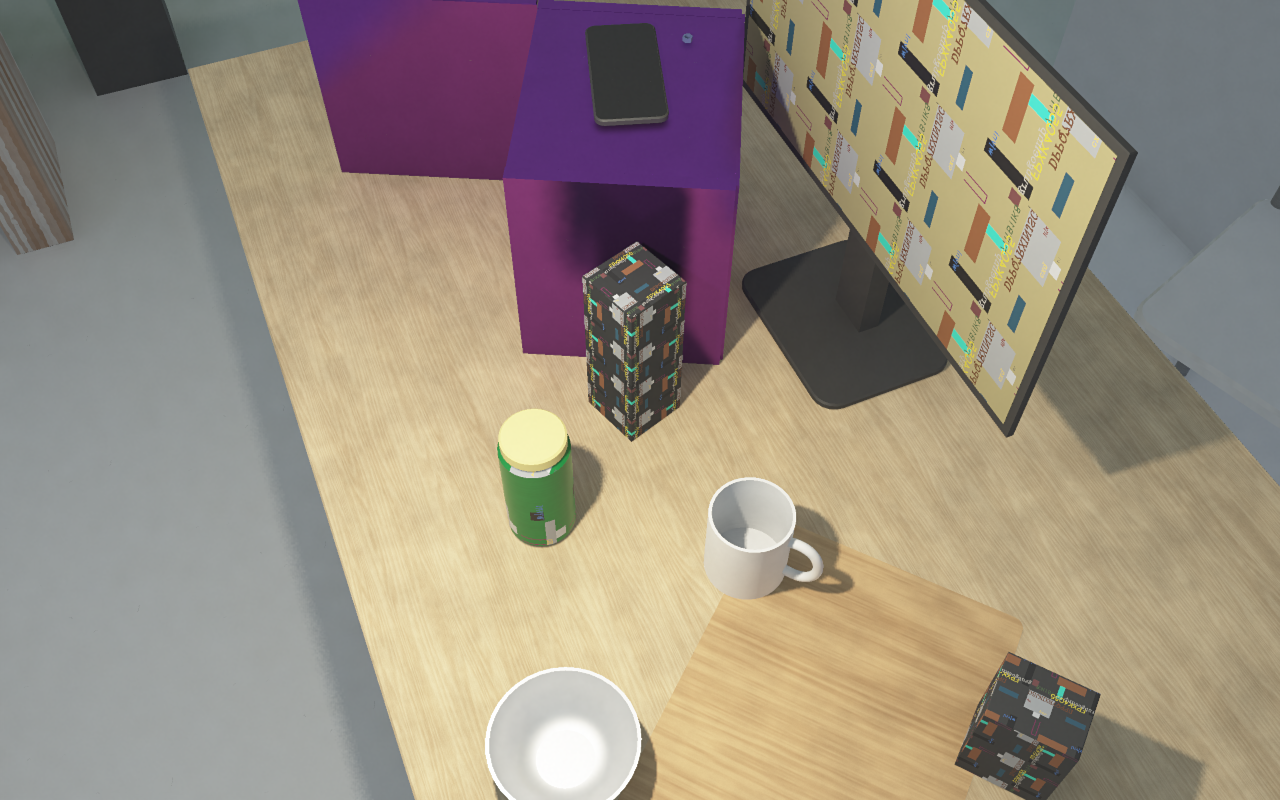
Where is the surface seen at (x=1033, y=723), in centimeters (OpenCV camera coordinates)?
(32.3, 26.6, 98.8)

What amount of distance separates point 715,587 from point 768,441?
18.7 cm

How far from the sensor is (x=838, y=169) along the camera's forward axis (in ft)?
4.171

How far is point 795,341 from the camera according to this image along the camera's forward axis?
4.487ft

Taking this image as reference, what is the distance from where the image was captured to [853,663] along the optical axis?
1143mm

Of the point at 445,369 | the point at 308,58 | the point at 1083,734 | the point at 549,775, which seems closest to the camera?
the point at 1083,734

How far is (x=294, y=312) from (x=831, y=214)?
0.663m

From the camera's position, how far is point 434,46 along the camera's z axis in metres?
1.374

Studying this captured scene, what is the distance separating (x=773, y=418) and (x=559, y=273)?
28.2cm

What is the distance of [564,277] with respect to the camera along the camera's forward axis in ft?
4.136

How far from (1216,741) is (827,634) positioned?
1.187 feet

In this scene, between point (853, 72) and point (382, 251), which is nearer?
point (853, 72)

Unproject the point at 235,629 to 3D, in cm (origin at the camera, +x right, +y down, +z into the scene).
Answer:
(-69.2, 39.3, 205.7)

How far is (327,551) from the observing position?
2149mm

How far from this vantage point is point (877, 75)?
3.724ft

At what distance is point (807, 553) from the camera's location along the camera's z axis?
1.126 m

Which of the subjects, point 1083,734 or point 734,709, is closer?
point 1083,734
